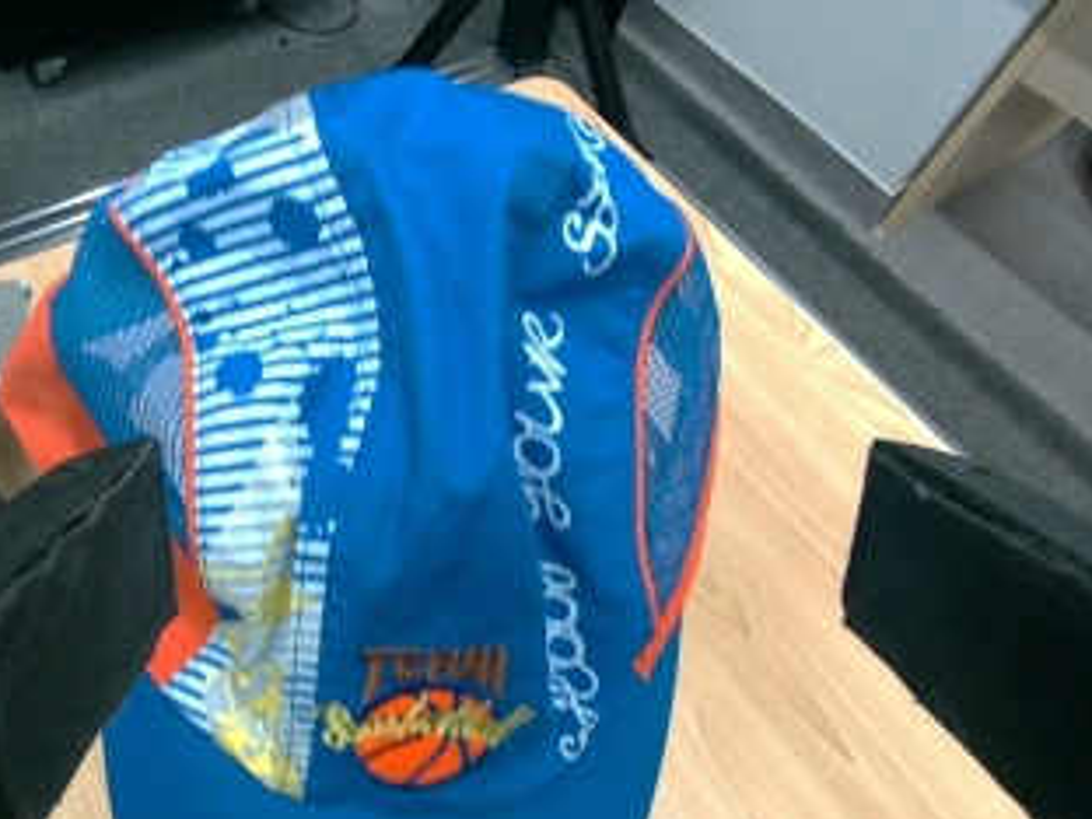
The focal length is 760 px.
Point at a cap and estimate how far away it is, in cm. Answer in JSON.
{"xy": [379, 306], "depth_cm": 14.6}
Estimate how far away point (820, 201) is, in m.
1.446
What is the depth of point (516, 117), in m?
0.159
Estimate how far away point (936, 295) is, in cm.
134.5
